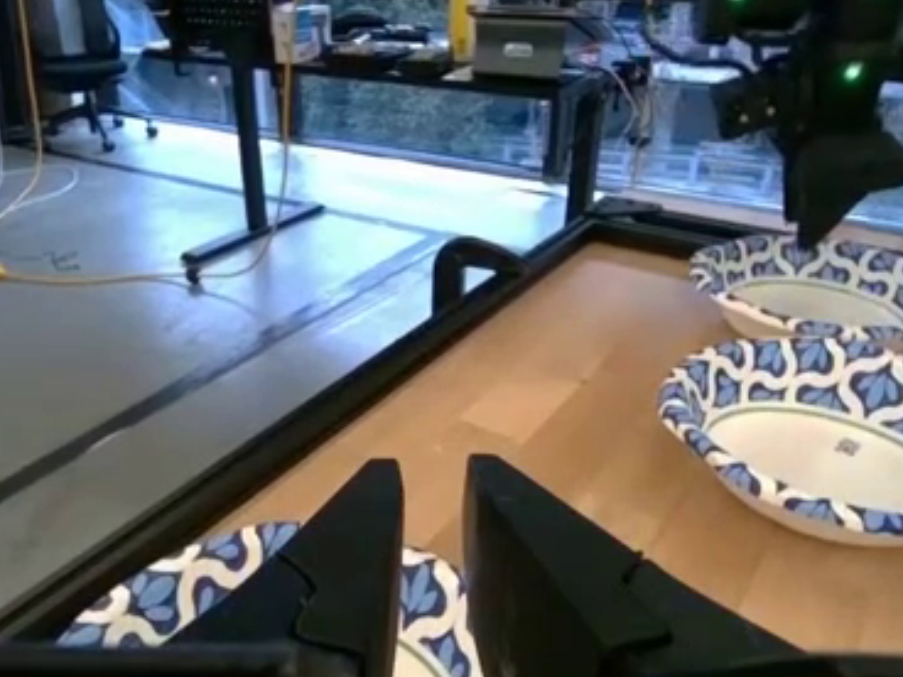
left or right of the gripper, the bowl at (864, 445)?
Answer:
right
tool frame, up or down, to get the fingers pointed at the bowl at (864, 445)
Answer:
down
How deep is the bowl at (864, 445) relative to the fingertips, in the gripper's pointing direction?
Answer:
31.1 centimeters
